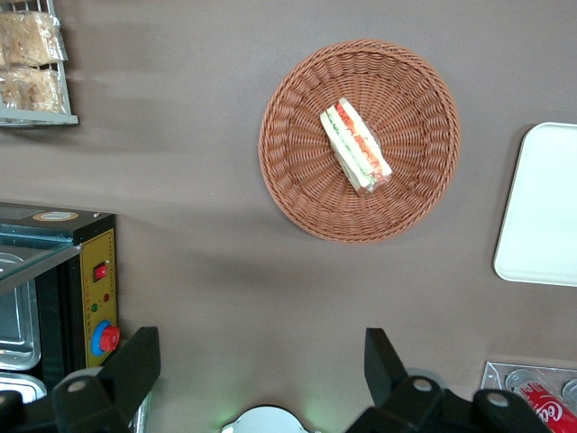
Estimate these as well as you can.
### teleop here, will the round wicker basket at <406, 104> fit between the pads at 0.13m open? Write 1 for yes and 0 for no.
0

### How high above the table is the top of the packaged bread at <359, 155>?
~0.122m

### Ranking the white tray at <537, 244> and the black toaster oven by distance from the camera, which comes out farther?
the white tray

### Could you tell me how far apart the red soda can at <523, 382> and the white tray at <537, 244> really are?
~0.264m

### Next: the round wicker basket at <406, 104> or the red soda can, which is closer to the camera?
the round wicker basket

